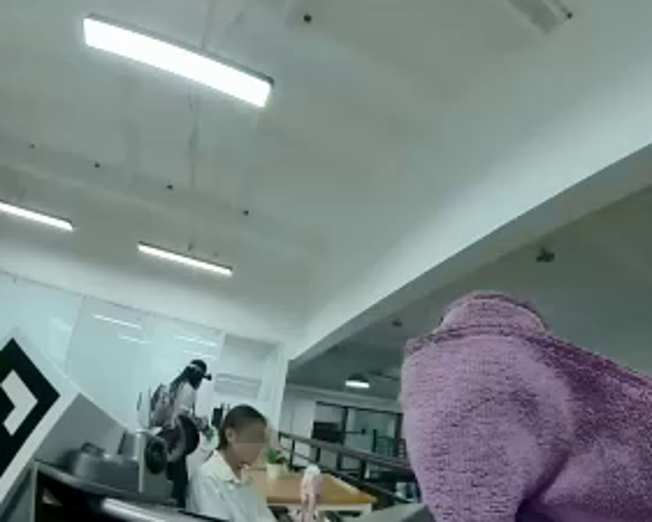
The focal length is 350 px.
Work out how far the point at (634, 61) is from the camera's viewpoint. ~105.1 centimeters.
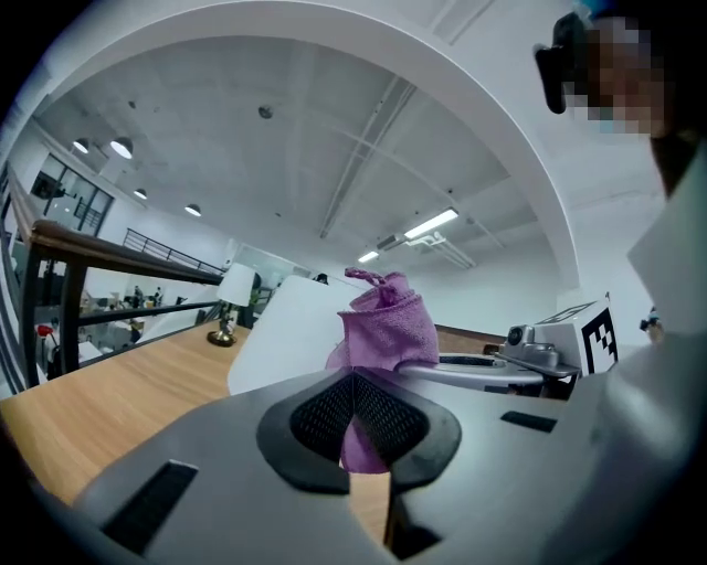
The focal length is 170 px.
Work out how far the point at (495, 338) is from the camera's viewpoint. ~238.5 centimeters.
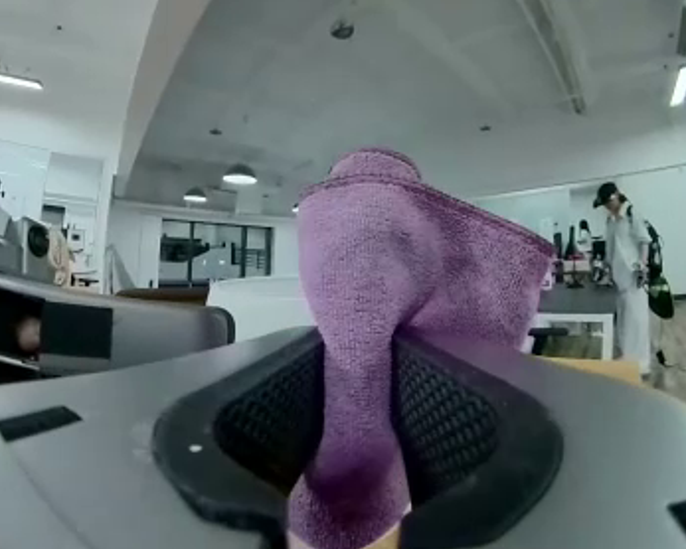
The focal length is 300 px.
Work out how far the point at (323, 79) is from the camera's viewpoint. ~383.2 centimeters.
